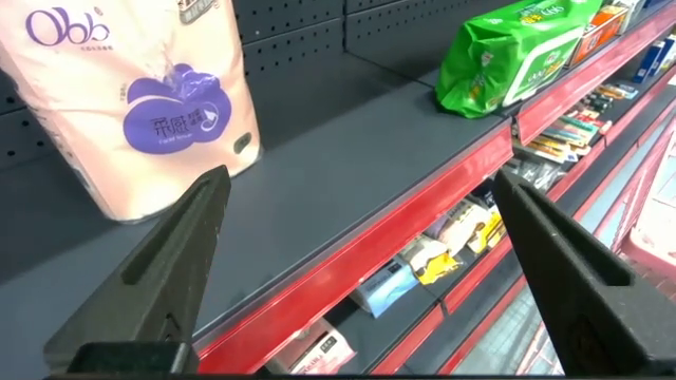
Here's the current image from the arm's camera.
Prompt: Depth reading at the pink toilet roll pack at x=148, y=106 in centimeters?
Response: Looks like 25.8cm.

Prompt: camera to the green wipes pack at x=519, y=58 distance pls
(Unit: centimeters)
Response: 36.1cm.

Prompt: Give me the range from the camera to the grey shelf board at x=349, y=158. (Unit: centimeters)
Response: Estimated at 36.6cm.

Prompt: For this image, is the camera closer to the point at x=240, y=91 or not, when compared with the point at x=321, y=340? True or false?
Response: True.

Prompt: What's the depth to the point at x=568, y=340 in centimeters?
Response: Its depth is about 8.7cm.

